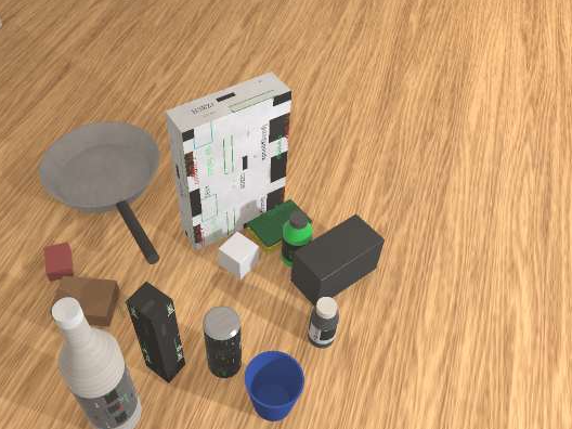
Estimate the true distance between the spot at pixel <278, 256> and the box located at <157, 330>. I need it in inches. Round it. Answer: I get 13 inches.
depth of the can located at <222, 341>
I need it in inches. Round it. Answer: Roughly 30 inches.
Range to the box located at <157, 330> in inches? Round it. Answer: It's 29 inches away.
